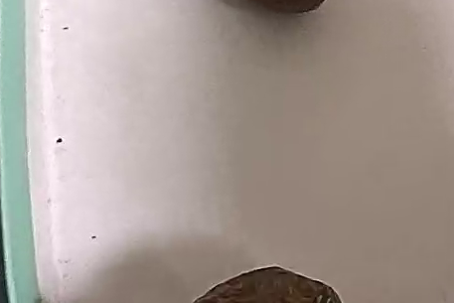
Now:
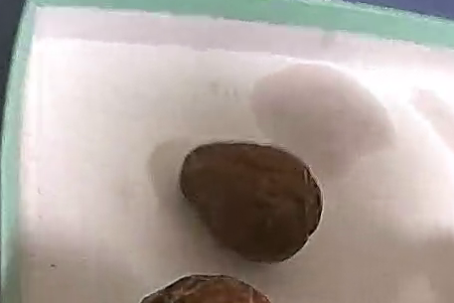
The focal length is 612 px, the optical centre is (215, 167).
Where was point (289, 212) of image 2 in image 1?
out of view
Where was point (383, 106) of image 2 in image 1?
out of view
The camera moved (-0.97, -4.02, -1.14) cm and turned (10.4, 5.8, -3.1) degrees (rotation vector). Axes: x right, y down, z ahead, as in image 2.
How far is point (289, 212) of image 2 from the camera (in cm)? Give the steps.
Match in image 1: out of view, so can't triangulate
Depth ≈ 17.7 cm
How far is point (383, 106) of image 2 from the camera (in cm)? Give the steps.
Match in image 1: out of view, so can't triangulate
Depth ≈ 24.6 cm
